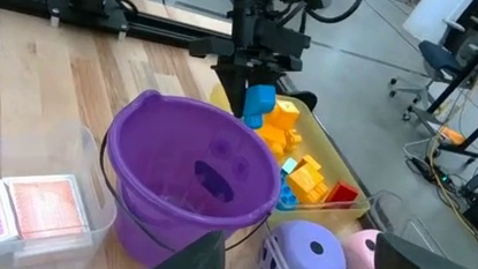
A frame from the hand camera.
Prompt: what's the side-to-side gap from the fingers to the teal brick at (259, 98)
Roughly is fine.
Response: 2 centimetres to the left

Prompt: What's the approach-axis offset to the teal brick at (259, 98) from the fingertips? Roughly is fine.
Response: 45 centimetres

